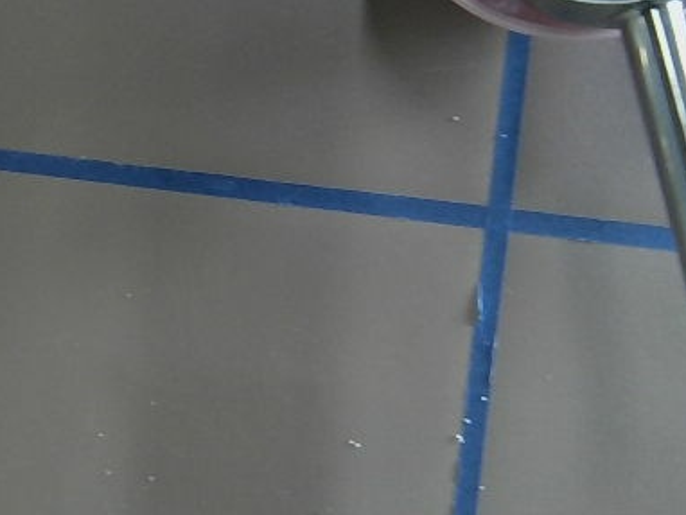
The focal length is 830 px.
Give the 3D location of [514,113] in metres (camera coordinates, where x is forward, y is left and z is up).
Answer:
(0.361, -0.074, 0.062)

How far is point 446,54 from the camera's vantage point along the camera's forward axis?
361mm

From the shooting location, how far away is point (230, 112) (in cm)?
36.7

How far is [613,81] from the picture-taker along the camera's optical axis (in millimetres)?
359

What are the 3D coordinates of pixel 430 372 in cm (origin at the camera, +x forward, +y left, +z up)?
(36.8, -3.7, -4.9)

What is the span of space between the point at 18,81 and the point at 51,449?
0.559 ft

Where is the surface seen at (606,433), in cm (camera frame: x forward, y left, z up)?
(36.5, -11.0, -7.4)

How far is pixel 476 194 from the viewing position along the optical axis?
1.192ft

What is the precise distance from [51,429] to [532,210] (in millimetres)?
237

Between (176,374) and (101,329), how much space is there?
0.040m

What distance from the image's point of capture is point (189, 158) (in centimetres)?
36.9

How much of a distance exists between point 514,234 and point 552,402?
0.073 metres

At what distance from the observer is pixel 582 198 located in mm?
361

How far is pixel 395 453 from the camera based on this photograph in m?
0.370

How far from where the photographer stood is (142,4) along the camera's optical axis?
1.204 feet

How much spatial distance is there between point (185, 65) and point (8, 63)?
0.278 ft

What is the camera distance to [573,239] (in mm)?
362

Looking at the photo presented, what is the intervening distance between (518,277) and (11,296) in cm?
22.8
